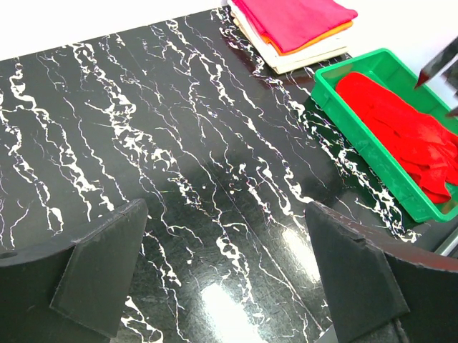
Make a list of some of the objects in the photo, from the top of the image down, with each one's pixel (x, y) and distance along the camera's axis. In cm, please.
- pink folded cloth: [290, 24], 61.7 cm
- orange folded cloth: [345, 26], 64.5 cm
- cream folded cloth: [335, 45], 67.2 cm
- green plastic bin: [381, 66], 68.6 cm
- red cloth: [427, 151], 55.8 cm

